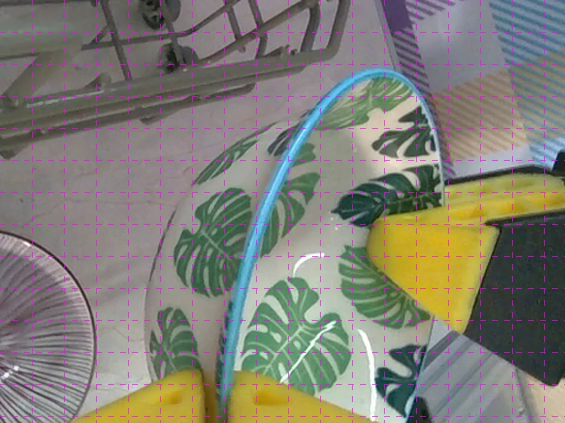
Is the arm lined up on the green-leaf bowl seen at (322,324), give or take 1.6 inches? no
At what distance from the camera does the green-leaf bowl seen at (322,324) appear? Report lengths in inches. Roughly 6.8 inches from the viewpoint.
